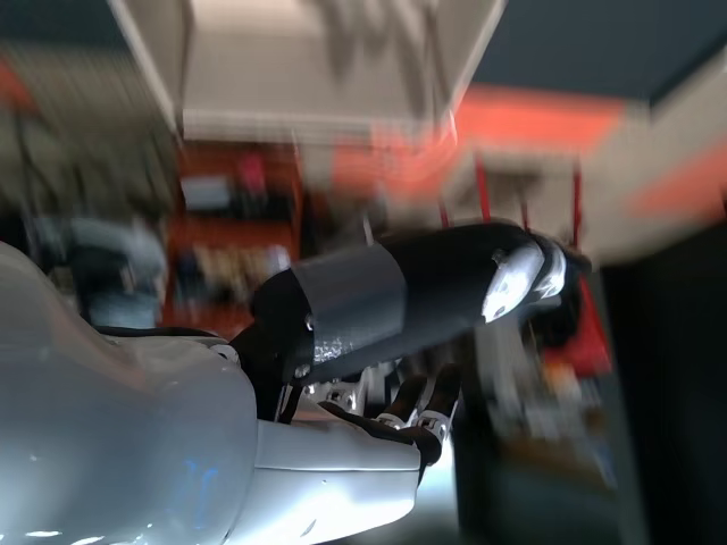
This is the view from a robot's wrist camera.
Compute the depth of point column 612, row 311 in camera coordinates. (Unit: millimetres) Somewhere near 2721 mm.
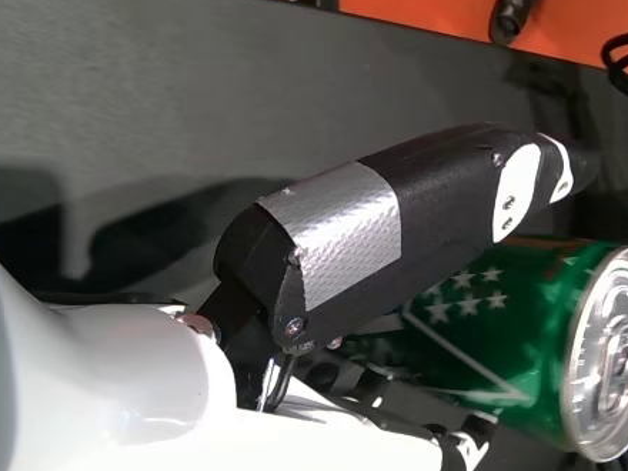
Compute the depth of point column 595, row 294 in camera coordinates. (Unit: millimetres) Somewhere near 118 mm.
